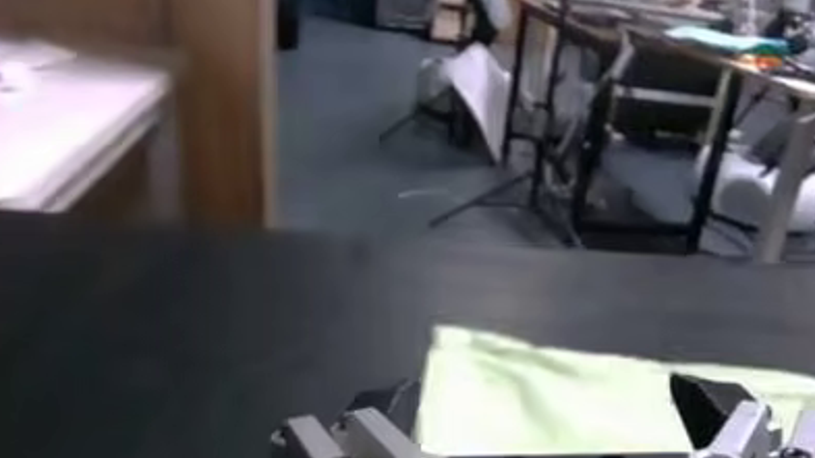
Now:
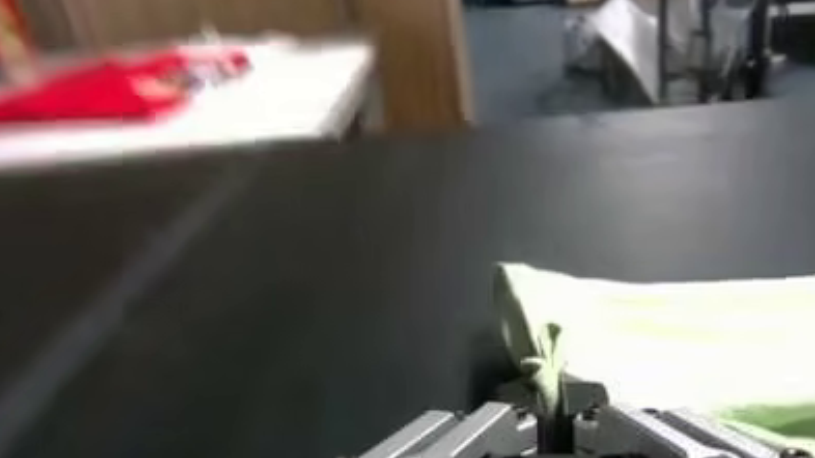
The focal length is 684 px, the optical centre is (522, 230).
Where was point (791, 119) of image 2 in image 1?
[567, 277]
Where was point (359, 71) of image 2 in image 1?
[131, 109]
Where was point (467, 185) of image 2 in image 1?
[182, 318]
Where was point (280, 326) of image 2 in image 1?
out of view
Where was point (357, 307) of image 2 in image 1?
out of view
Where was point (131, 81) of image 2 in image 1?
out of view
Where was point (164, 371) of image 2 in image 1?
out of view
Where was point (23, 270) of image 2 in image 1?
out of view
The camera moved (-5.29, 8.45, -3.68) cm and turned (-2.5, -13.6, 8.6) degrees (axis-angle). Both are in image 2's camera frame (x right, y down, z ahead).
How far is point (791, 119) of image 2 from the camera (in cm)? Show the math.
Match in image 1: (567, 277)
Lens distortion: small
Without the rotation = (567, 277) rotated by (2.5, 13.6, -8.6) degrees = (740, 228)
Shift in y = 228 - 119 = 109 px
Pixels from centre = 228 - 230 = -2 px
Depth = (focal length * move down - pixels from centre * move ahead) / shift = (684 * 8.45 - (-2) * (-3.68)) / 109 = (5779.8 - 7.36) / 109 = 5772.44 / 109 = 53.0 cm
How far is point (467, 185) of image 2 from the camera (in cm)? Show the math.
Match in image 1: (182, 318)
Lens distortion: small
Without the rotation = (182, 318) rotated by (2.5, 13.6, -8.6) degrees = (380, 316)
Shift in y = 316 - 185 = 131 px
Pixels from centre = 316 - 230 = 86 px
Depth = (focal length * move down - pixels from centre * move ahead) / shift = (684 * 8.45 - 86 * (-3.68)) / 131 = (5779.8 - (-316.48)) / 131 = 6096.28 / 131 = 46.5 cm
